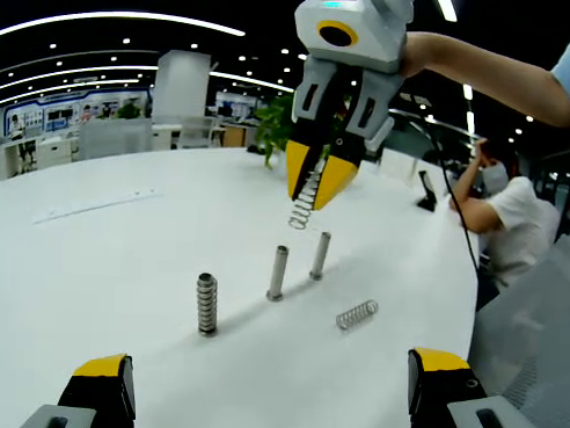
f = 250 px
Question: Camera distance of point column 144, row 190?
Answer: 48.6 centimeters

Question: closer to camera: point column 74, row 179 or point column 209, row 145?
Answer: point column 74, row 179

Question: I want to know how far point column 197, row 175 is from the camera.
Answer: 65.2 centimeters

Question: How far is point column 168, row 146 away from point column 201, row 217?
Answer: 239.3 centimeters

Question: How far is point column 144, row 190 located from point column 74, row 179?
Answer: 29.7 centimeters

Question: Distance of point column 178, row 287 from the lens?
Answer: 23.4 centimeters

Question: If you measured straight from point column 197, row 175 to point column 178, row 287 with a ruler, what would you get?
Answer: 47.5 centimeters

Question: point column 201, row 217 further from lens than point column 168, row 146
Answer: nope

